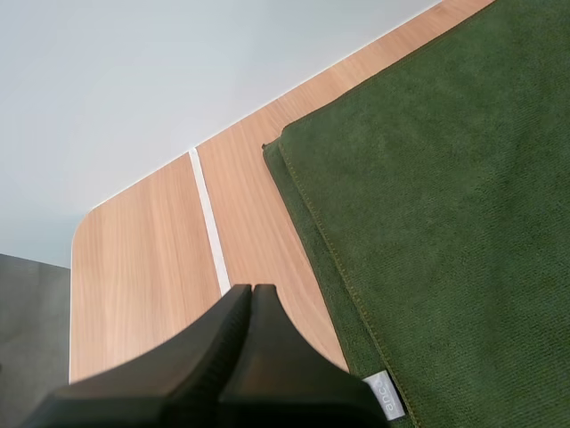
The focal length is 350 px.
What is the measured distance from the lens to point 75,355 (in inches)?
15.72

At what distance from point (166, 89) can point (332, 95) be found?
0.603ft

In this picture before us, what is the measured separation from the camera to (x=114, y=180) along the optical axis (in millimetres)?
457

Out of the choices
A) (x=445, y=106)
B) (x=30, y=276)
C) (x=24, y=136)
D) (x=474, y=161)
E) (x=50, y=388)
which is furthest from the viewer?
(x=30, y=276)

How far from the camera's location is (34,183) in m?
0.419

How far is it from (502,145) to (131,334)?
16.30 inches

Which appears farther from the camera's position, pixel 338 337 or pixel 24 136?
pixel 24 136

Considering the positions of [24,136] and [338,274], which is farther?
[24,136]

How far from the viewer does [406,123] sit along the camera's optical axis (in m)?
0.337

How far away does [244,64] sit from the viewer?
0.375 m

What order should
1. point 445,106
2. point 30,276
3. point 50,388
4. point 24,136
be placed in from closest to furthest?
1. point 445,106
2. point 24,136
3. point 50,388
4. point 30,276

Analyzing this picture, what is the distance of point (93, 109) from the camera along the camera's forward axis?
0.362 metres

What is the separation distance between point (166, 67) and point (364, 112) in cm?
20.9

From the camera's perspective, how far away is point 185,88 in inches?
14.84

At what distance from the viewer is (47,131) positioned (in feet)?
1.203

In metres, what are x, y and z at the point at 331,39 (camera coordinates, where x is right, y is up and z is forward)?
(0.045, 0.192, 0.383)

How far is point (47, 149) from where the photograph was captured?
38.5 centimetres

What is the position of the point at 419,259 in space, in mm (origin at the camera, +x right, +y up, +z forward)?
(105, -39, 284)

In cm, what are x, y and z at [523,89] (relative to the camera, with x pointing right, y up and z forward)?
(20.7, 10.9, 30.5)

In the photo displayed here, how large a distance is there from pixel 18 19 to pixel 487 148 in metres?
0.401

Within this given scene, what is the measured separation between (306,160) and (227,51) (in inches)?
5.50

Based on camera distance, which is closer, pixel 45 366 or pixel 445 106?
pixel 445 106

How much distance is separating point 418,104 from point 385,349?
23.1cm
